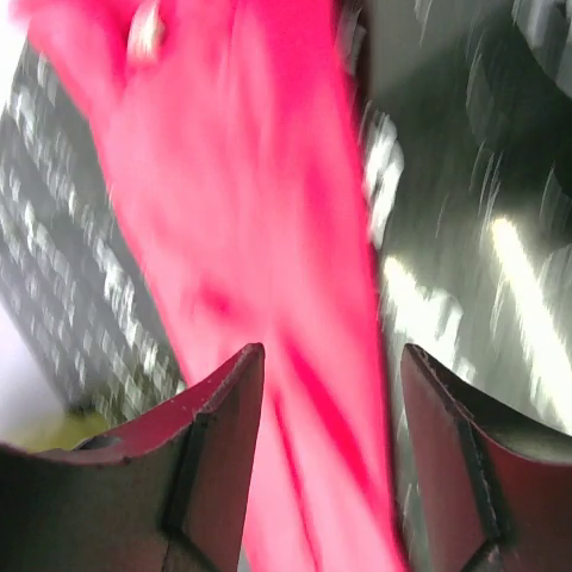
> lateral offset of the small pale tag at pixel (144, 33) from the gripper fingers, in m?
left: 0.102
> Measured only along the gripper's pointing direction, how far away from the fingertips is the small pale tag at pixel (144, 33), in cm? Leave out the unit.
18.9
